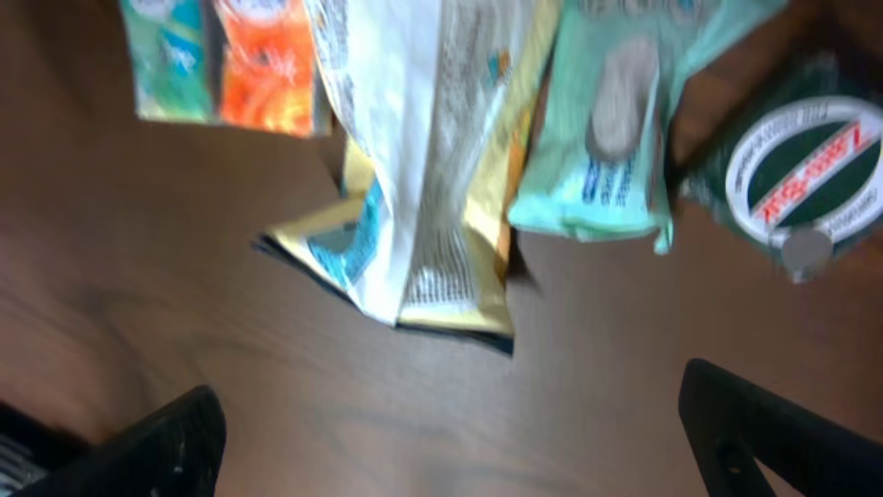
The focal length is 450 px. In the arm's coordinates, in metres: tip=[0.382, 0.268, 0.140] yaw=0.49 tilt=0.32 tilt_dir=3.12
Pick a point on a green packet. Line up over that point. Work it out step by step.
Green packet: at (787, 177)
Spot straight below the gripper: (517, 238)
Gap right in the image: about 0.103 m
Gap up in the image: about 0.039 m
Image right, in the arm's axes = (cos(yaw), sin(yaw)) = (cos(0.49), sin(0.49)) = (0.882, 0.471)
Image up, in the arm's axes = (-sin(yaw), cos(yaw)) = (-0.471, 0.882)
Move = gap right * image right + gap up * image up = 0.103 * (0.882, 0.471) + 0.039 * (-0.471, 0.882) = (0.072, 0.083) m
Target = tip + move = (0.382, 0.268) + (0.072, 0.083) = (0.454, 0.351) m
Length of the move = sqrt(0.072^2 + 0.083^2) = 0.110 m
Already lined up (within 0.02 m)? 0.110 >= 0.02, so no
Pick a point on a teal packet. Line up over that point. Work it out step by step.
Teal packet: at (636, 43)
Spot straight below the gripper: (517, 238)
Gap right in the image: about 0.043 m
Gap up in the image: about 0.086 m
Image right, in the arm's axes = (cos(yaw), sin(yaw)) = (cos(0.49), sin(0.49)) = (0.882, 0.471)
Image up, in the arm's axes = (-sin(yaw), cos(yaw)) = (-0.471, 0.882)
Move = gap right * image right + gap up * image up = 0.043 * (0.882, 0.471) + 0.086 * (-0.471, 0.882) = (-0.003, 0.096) m
Target = tip + move = (0.382, 0.268) + (-0.003, 0.096) = (0.379, 0.364) m
Length of the move = sqrt((-0.003)^2 + 0.096^2) = 0.096 m
Already lined up (within 0.02 m)? 0.096 >= 0.02, so no
